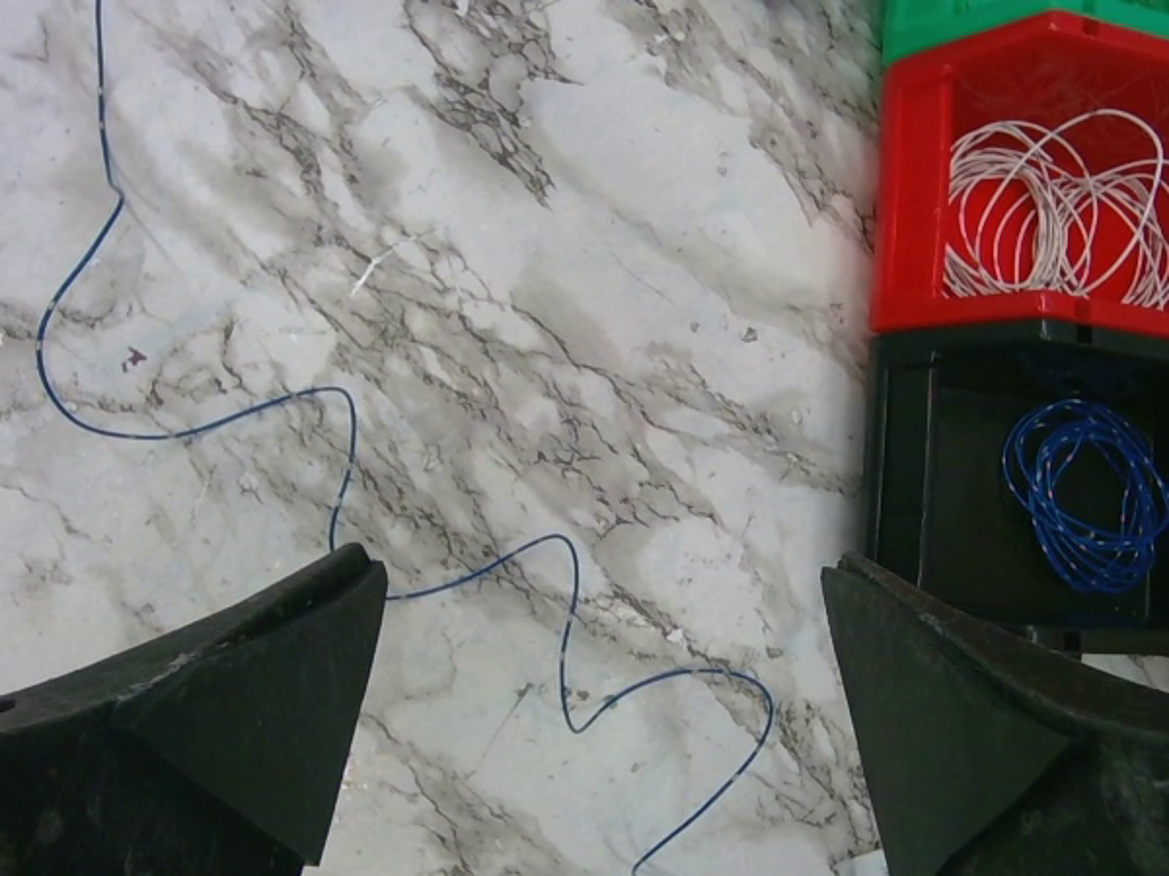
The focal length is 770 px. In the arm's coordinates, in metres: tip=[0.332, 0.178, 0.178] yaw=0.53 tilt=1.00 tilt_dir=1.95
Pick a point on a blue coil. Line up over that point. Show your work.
Blue coil: at (1097, 559)
Where the gripper would land: (526, 568)
Error right in the picture ~ 0.259 m
Error up in the picture ~ -0.001 m
Picture right, in the arm's axes = (cos(yaw), sin(yaw)) = (cos(0.53), sin(0.53)) = (0.863, 0.506)
Picture up, in the arm's axes = (-sin(yaw), cos(yaw)) = (-0.506, 0.863)
Move = error right * picture right + error up * picture up = 0.259 * (0.863, 0.506) + (-0.001) * (-0.506, 0.863) = (0.224, 0.130) m
New position = tip + move = (0.332, 0.178) + (0.224, 0.130) = (0.556, 0.308) m
Distance to move = sqrt(0.224**2 + 0.130**2) = 0.259 m
Lined up before moving (within 0.02 m)? 0.259 >= 0.02, so no
